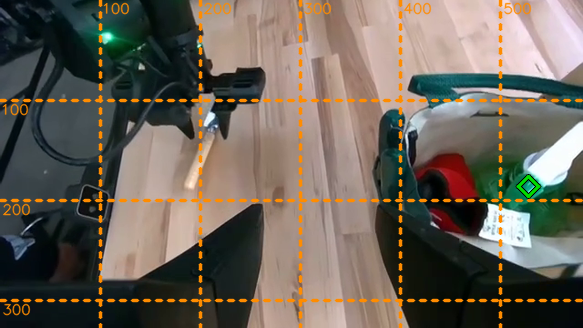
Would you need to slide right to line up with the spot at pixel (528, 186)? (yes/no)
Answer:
Yes
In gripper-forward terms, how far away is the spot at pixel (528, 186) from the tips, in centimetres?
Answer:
7 centimetres in the pointing direction.
